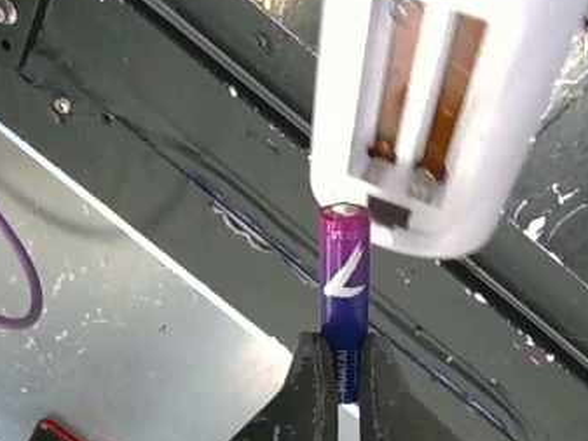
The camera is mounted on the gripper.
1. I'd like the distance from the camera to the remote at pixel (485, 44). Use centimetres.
~11.2 cm.
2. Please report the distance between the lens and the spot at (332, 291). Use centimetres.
~13.2 cm.
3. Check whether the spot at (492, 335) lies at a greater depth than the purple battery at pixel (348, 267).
Yes.
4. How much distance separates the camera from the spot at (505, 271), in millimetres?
~339 mm.
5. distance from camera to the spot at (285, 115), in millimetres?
~352 mm.
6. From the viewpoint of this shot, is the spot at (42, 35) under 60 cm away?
Yes.
